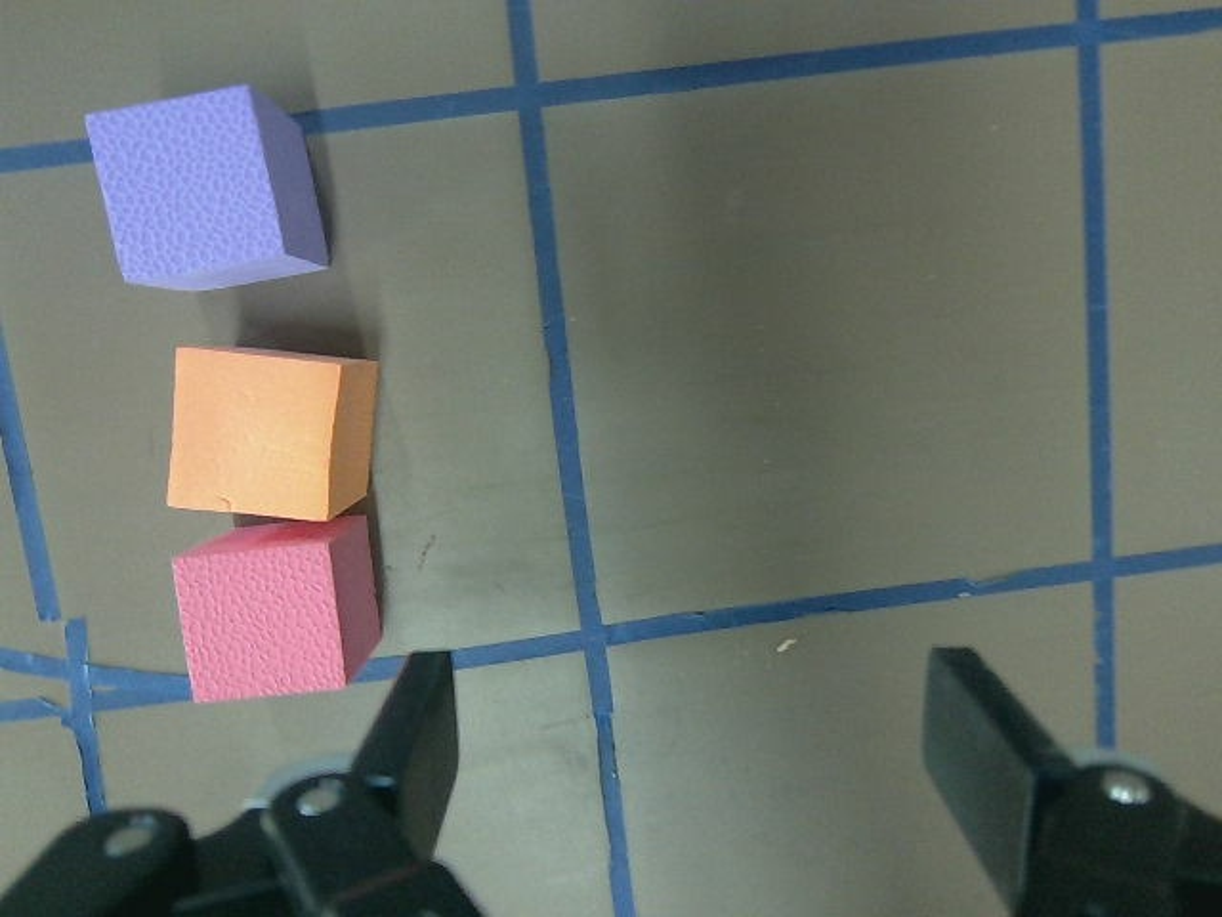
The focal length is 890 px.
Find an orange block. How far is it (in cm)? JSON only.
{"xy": [273, 425], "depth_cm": 33.6}
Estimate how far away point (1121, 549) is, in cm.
41.5
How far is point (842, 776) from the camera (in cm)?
42.6
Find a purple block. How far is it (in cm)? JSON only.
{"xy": [205, 180], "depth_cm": 31.1}
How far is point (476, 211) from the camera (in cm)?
37.8
